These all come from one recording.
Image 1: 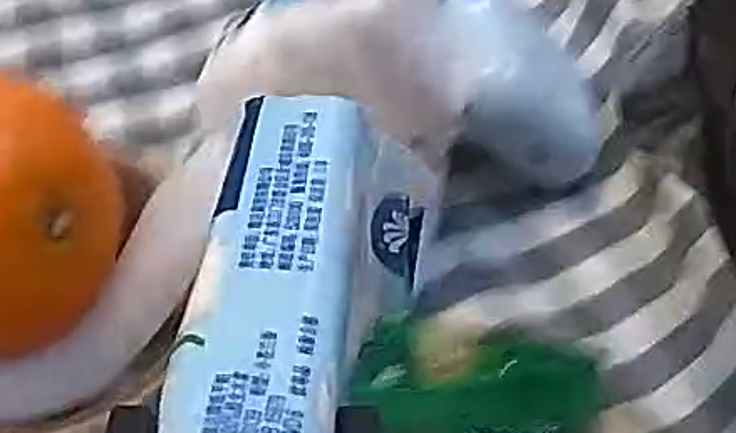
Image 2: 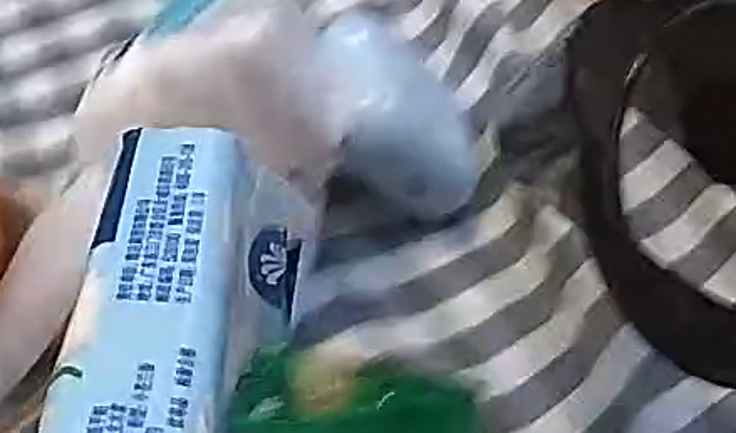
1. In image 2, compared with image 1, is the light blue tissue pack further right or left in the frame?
left
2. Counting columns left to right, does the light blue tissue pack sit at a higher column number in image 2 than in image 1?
no
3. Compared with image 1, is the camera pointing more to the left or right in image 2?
right
